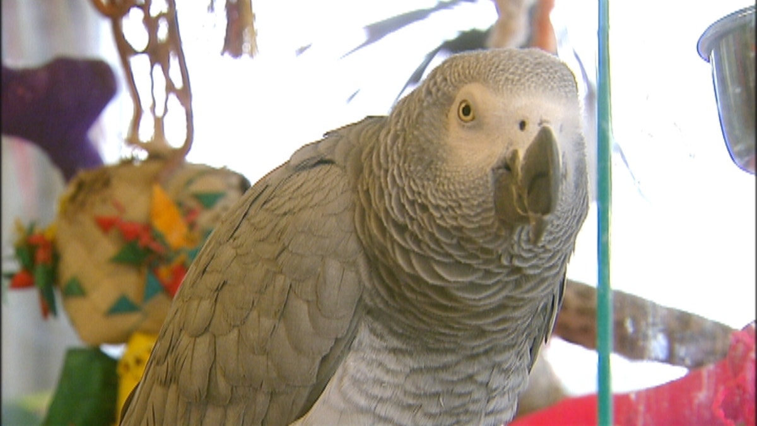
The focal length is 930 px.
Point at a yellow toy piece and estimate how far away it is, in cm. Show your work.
Location: (132, 365)
Opposite edges: (116, 420), (144, 332)
Size in the image = sqrt((144 - 116)**2 + (420 - 332)**2) = 92 px
True size ~ 4.5 cm
Depth = focal length * true size / size in the image = 930 * 4.5 / 92 = 45.5 cm
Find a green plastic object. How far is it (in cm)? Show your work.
Location: (84, 389)
Opposite edges: (69, 425), (101, 351)
Size in the image = sqrt((101 - 69)**2 + (425 - 351)**2) = 81 px
True size ~ 4.2 cm
Depth = focal length * true size / size in the image = 930 * 4.2 / 81 = 48.2 cm
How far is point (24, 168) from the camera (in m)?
0.65
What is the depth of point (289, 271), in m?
0.30
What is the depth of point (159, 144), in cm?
46.0
